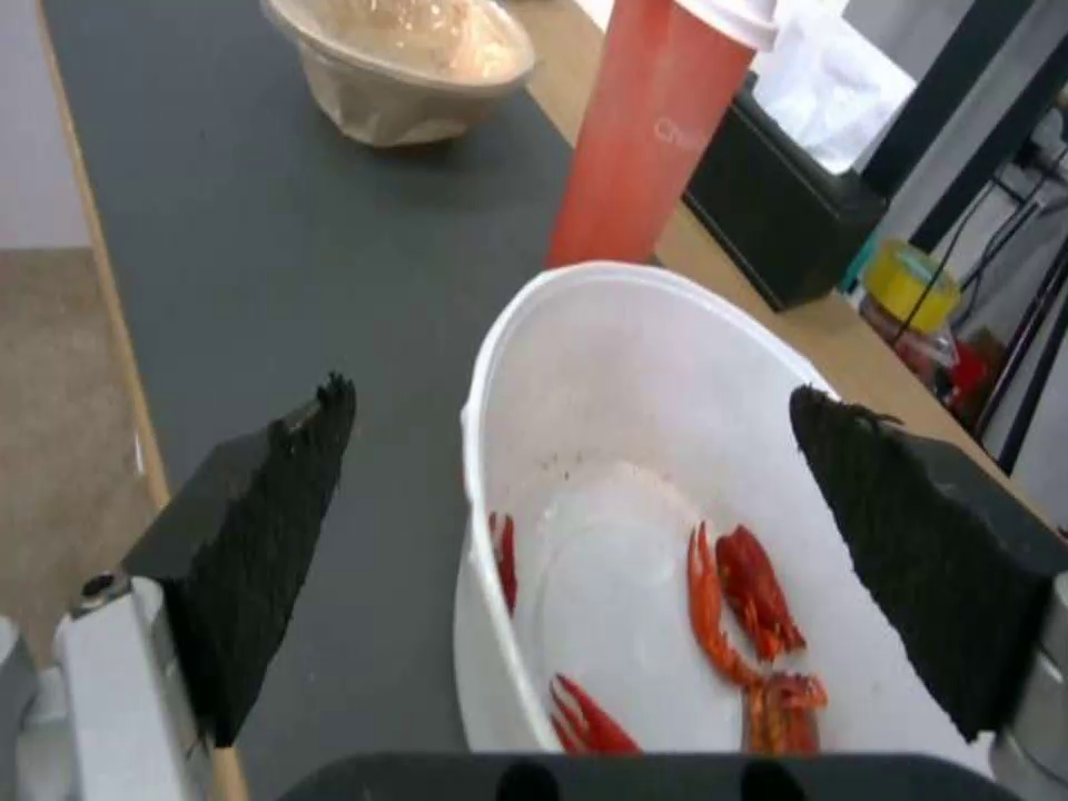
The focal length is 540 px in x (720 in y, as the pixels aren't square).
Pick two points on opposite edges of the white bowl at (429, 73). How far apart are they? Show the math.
Real size ≈ 16.5 cm
Edges: (306, 73), (528, 73)
Size in the image = 528 - 306 = 222 px
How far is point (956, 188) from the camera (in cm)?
104.9
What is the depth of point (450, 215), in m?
0.41
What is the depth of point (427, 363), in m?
0.32
